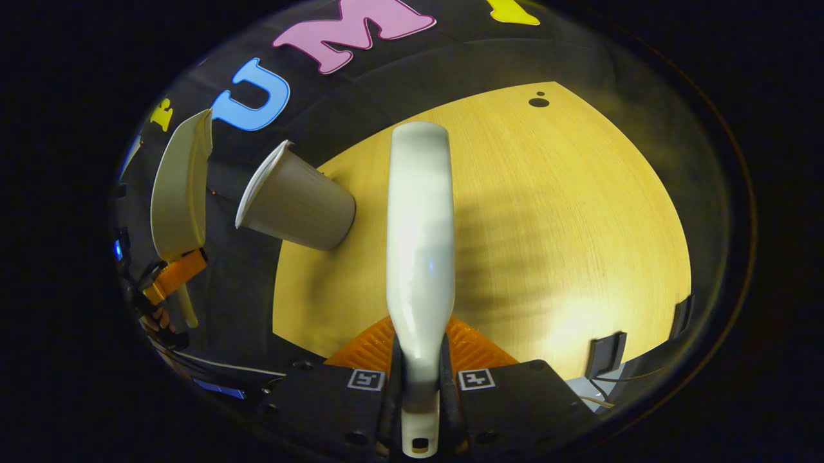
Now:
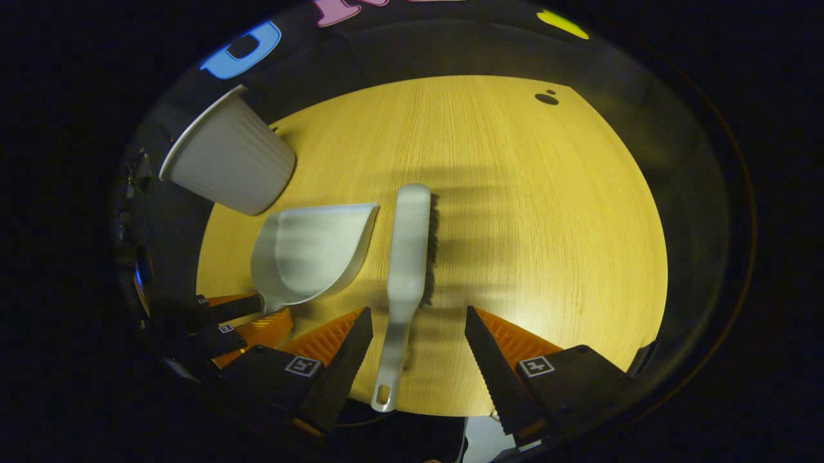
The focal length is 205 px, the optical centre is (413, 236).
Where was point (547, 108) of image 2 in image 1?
[541, 111]
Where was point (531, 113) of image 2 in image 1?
[529, 120]
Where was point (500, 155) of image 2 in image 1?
[513, 166]
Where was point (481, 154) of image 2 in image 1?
[499, 168]
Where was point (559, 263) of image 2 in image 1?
[575, 238]
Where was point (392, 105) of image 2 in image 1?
hidden
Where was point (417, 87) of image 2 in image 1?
[434, 120]
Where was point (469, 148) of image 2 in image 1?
[489, 166]
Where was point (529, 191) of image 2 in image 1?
[540, 189]
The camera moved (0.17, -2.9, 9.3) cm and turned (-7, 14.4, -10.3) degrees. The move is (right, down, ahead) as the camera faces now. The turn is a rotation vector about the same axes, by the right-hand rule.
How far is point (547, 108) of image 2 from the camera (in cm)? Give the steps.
Same point in image 1: (541, 111)
Lens distortion: too large to triangulate
Depth ≈ 27.1 cm
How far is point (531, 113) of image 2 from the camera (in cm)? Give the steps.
Same point in image 1: (529, 120)
Lens distortion: too large to triangulate
Depth ≈ 27.4 cm
